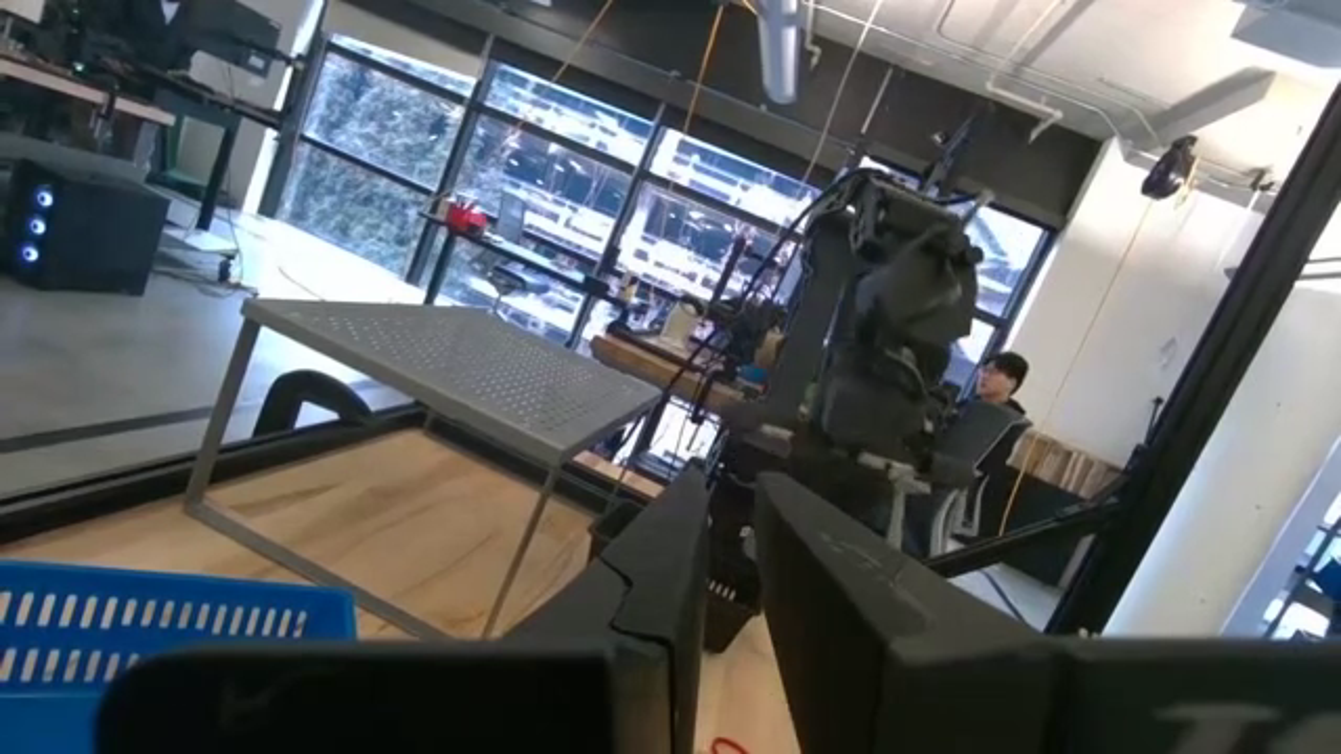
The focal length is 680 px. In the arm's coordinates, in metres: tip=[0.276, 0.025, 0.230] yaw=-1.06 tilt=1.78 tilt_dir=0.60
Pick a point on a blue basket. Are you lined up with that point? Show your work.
Blue basket: pixel (91, 618)
Where the gripper would land if lowered straight down: below the image
Offset right in the image ≈ -0.202 m
Offset up in the image ≈ 0.173 m
Image right, in the arm's axes = (cos(yaw), sin(yaw)) = (cos(-1.06), sin(-1.06)) = (0.489, -0.872)
Image up, in the arm's axes = (-sin(yaw), cos(yaw)) = (0.872, 0.489)
Move = offset right * image right + offset up * image up = -0.202 * (0.489, -0.872) + 0.173 * (0.872, 0.489) = (0.052, 0.261) m
Target = tip + move = (0.276, 0.025) + (0.052, 0.261) = (0.328, 0.286) m
Length of the move = sqrt(0.052^2 + 0.261^2) = 0.266 m
Lined up (within 0.02 m)? 0.266 >= 0.02, so no
